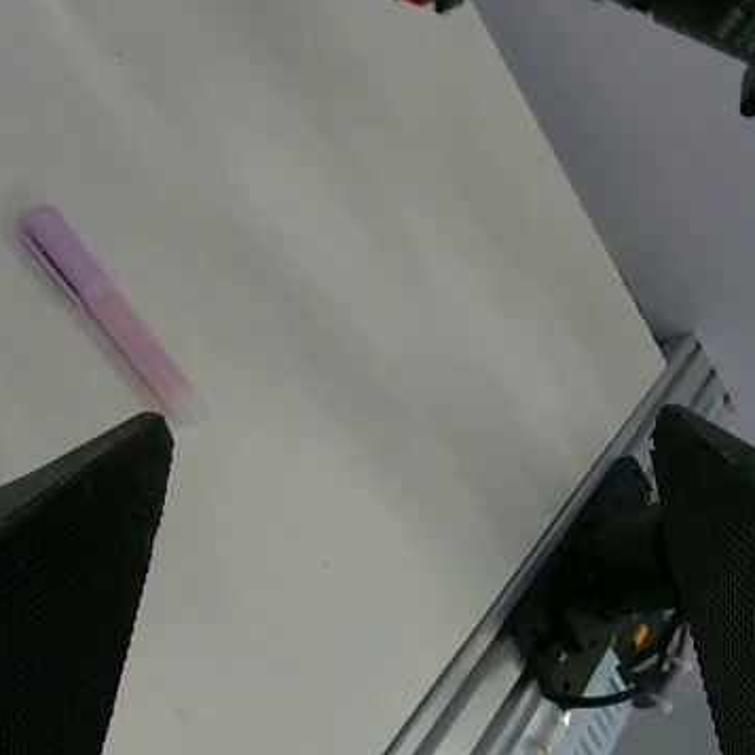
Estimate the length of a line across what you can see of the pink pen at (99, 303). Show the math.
Actual span ≈ 11.8 cm
Endpoints: (30, 214), (194, 424)
Span in the image = √((194 - 30)² + (424 - 214)²) = 266 px
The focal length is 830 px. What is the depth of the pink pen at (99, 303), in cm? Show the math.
Distance from the camera = focal length · actual span / span in the image = 830 · 11.8 / 266 = 36.8 cm
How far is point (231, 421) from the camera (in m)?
0.411
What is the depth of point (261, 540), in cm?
40.2
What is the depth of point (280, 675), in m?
0.387
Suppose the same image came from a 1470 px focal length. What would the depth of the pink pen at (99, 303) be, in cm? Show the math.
Distance from the camera = focal length · actual span / span in the image = 1470 · 11.8 / 266 = 65.2 cm
